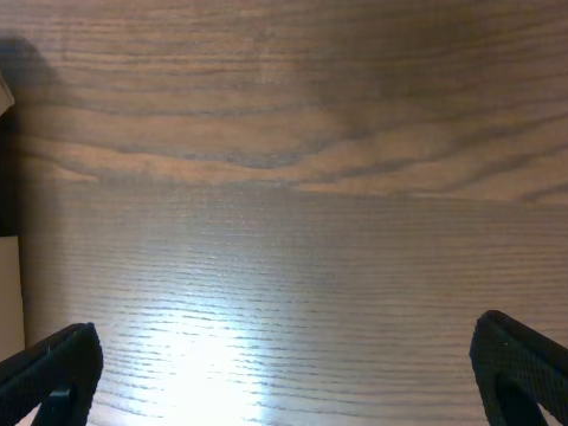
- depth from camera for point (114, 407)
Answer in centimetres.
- The camera is 27.5 cm from point (114, 407).
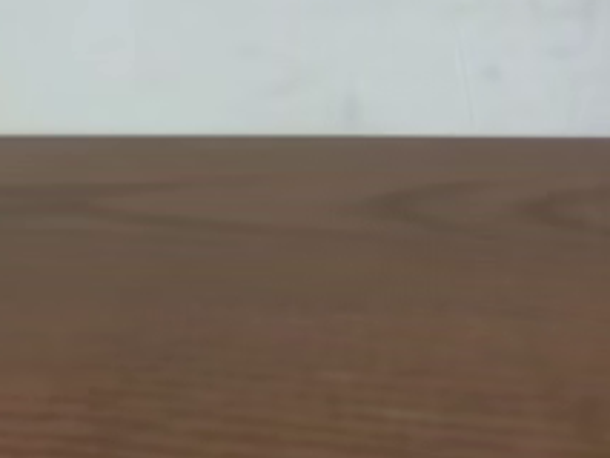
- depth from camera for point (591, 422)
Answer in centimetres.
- The camera is 36.5 cm from point (591, 422).
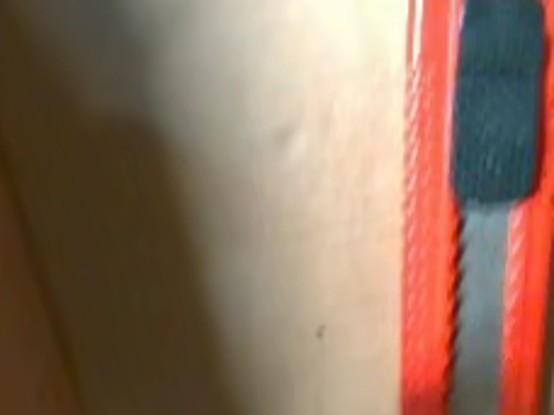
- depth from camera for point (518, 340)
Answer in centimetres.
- The camera is 12.7 cm from point (518, 340).
